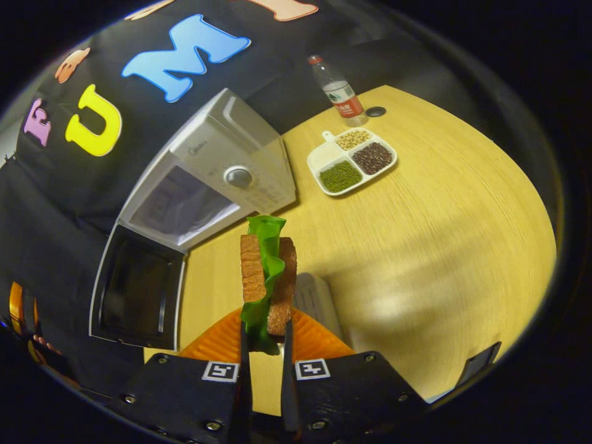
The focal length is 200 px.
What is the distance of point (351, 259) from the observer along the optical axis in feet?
0.897

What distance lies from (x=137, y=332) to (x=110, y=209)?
655 millimetres

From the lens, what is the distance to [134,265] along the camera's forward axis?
354 mm

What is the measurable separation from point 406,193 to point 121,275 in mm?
603

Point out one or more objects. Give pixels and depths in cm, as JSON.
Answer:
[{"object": "table", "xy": [421, 247], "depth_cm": 22.4}, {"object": "microwave", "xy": [217, 179], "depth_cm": 28.9}, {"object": "white tray", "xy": [364, 170], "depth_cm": 31.9}, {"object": "sandwich", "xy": [266, 280], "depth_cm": 10.8}]

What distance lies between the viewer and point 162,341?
1.041ft

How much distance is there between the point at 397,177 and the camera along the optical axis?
287 millimetres

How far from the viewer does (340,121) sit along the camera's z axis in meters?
0.425

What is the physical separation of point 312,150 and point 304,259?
284 mm

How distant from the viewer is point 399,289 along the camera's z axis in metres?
0.215

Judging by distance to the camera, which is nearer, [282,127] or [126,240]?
[126,240]

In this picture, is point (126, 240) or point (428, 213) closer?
point (428, 213)

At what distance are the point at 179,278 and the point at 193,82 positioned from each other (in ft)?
2.144

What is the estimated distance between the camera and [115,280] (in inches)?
11.43

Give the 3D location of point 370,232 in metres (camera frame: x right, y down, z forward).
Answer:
(0.110, 0.016, 0.277)

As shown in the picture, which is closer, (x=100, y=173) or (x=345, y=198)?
(x=345, y=198)

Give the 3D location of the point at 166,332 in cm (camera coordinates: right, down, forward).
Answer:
(-31.2, 31.9, 34.4)

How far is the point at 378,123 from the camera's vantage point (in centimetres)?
35.8
